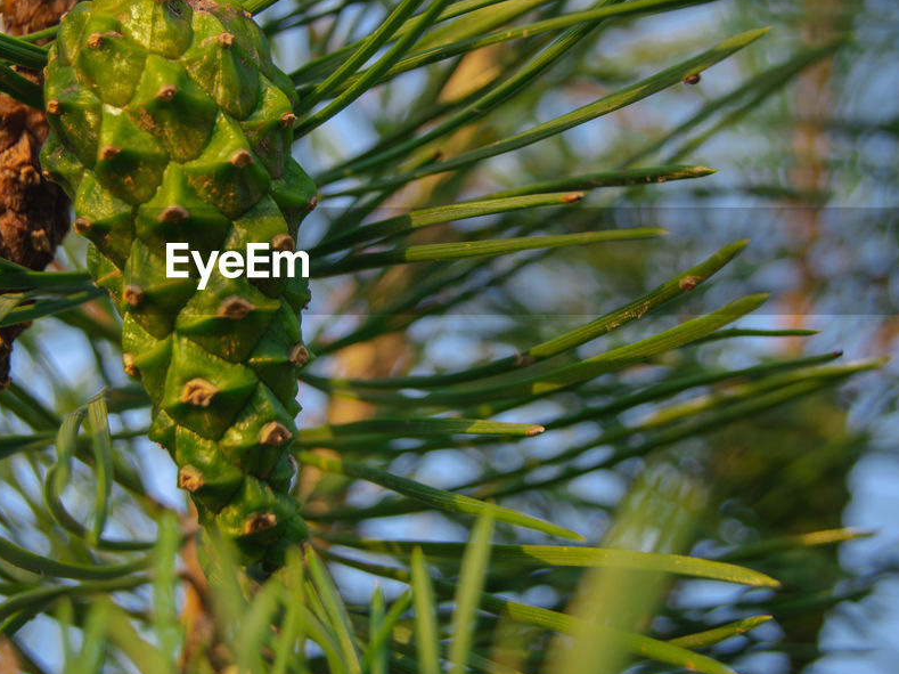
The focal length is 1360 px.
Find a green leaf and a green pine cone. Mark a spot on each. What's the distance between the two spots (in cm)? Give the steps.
Green leaf: at (431, 495), depth: about 11.4 cm
Green pine cone: at (203, 188), depth: about 10.4 cm
Difference across the image: about 3.1 cm
Depth difference = 11.4 - 10.4 = 1.0 cm
Straight-line distance = sqrt(difference across the image^2 + depth difference^2) = sqrt(3.1^2 + 1.0^2) = 3.3 cm
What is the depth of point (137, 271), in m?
0.105
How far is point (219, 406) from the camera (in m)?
0.105
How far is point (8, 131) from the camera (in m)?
0.121
